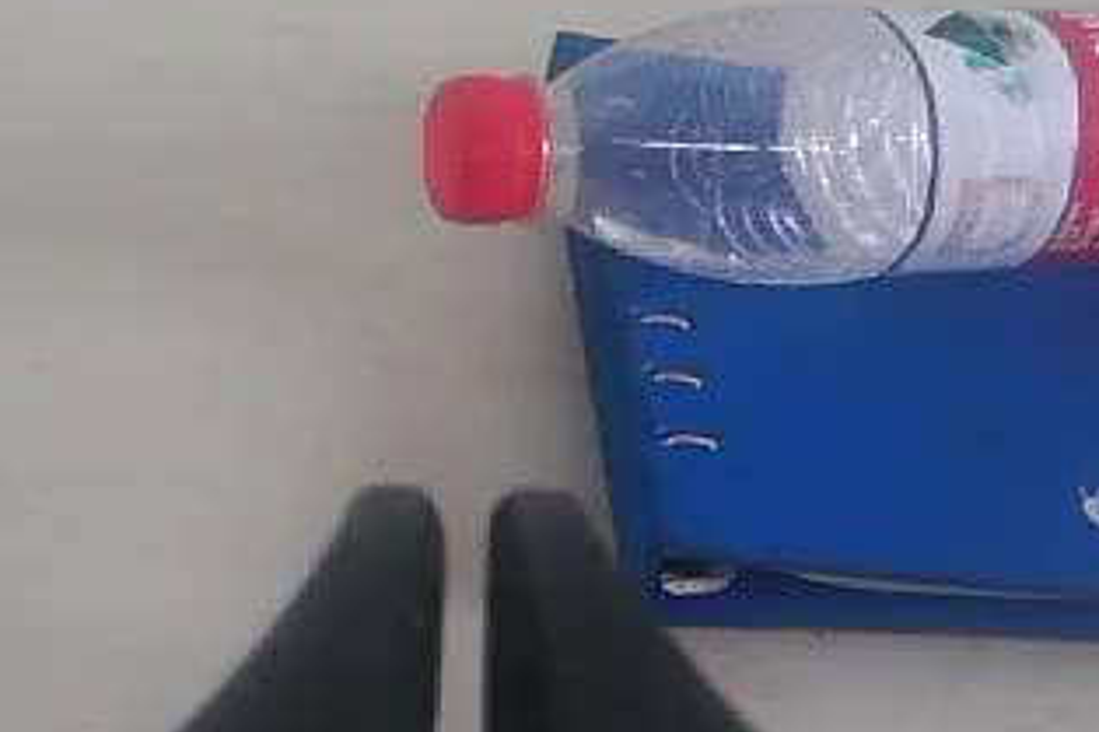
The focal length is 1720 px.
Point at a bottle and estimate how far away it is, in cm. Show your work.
Location: (824, 141)
Edge pixels: (890, 12), (890, 271)
Size in pixels = 271 - 12 = 259 px
True size ≈ 5.2 cm
Distance = focal length * true size / size in pixels = 1720 * 5.2 / 259 = 34.5 cm
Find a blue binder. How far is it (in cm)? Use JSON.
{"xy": [1027, 450], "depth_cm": 37.4}
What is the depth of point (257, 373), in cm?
38.7
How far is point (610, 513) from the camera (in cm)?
36.5
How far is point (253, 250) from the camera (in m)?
0.42
